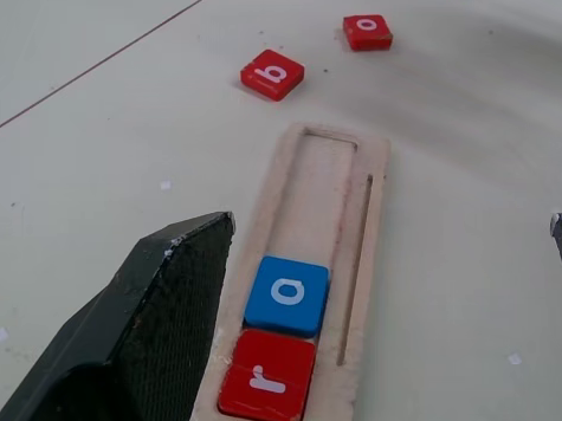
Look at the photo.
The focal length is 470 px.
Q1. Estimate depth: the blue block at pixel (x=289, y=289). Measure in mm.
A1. 194 millimeters

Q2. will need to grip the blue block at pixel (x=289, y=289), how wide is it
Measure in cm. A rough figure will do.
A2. 3 centimeters

